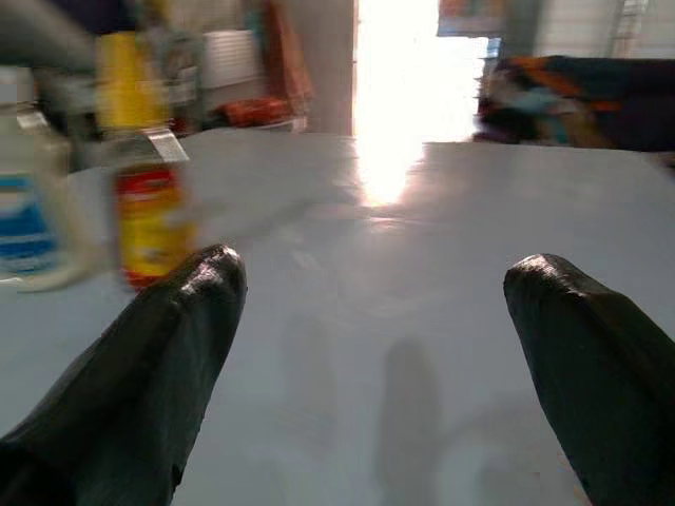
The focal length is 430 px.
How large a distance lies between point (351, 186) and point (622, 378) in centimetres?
51.3

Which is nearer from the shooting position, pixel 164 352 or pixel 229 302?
pixel 164 352

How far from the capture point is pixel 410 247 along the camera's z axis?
38.2 cm

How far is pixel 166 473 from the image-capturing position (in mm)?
68

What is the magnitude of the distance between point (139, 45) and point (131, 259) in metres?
0.134

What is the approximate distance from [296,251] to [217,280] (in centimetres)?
28.7

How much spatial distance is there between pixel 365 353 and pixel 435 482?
0.273 ft

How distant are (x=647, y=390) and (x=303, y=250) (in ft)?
1.071

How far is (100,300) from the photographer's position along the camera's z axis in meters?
0.301

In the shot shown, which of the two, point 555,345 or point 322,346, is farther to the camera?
point 322,346

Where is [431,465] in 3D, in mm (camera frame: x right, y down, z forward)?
(40, 92, 181)

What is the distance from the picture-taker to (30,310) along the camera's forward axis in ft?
0.957

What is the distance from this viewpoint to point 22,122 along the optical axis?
26.4 cm

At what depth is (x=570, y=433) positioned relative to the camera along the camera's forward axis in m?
0.080

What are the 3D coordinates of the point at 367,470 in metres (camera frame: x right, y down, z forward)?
(0.013, 0.094, 0.179)

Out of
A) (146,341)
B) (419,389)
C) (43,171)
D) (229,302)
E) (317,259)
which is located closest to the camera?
(146,341)

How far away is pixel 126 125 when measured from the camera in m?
0.254

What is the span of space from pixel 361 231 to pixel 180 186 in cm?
18.3

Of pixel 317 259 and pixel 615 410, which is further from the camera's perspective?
pixel 317 259

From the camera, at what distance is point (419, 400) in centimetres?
21.3

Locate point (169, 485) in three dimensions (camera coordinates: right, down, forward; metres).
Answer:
(-0.028, 0.039, 0.071)

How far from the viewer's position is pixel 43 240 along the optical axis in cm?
29.2

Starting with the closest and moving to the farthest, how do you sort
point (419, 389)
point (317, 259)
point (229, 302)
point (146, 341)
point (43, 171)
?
point (146, 341), point (229, 302), point (419, 389), point (43, 171), point (317, 259)
